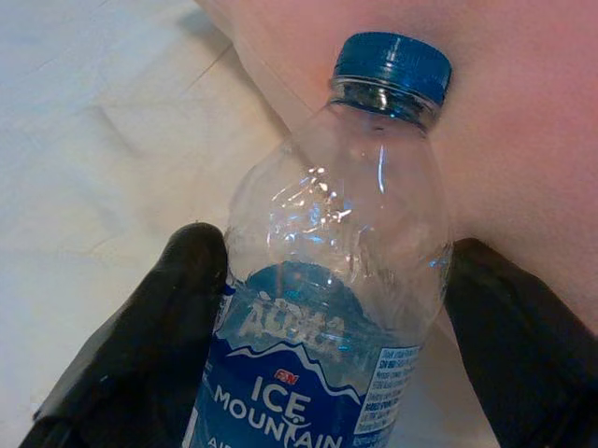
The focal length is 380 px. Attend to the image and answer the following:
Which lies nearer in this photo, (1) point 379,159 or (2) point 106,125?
(1) point 379,159

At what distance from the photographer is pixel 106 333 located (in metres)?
0.06

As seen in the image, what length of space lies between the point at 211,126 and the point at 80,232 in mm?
94

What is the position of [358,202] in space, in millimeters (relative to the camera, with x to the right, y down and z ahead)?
(12, -5, 87)

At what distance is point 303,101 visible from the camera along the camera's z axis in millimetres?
127

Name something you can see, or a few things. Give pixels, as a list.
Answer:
- clear plastic water bottle (346, 280)

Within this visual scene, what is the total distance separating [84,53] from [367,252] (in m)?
0.28

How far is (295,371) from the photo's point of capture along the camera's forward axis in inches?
2.99

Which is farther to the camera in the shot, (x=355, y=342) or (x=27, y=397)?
(x=27, y=397)

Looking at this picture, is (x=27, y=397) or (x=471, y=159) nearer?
(x=471, y=159)

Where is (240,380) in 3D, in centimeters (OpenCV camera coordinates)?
(-1.3, 3.3, 7.9)

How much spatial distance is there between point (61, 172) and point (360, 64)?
8.41 inches

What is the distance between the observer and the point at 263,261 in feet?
0.28

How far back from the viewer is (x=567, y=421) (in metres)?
0.06

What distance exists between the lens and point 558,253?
0.08m

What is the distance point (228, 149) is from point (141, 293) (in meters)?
0.16

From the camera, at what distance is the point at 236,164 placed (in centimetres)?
21.1

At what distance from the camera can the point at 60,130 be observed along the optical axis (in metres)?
0.24
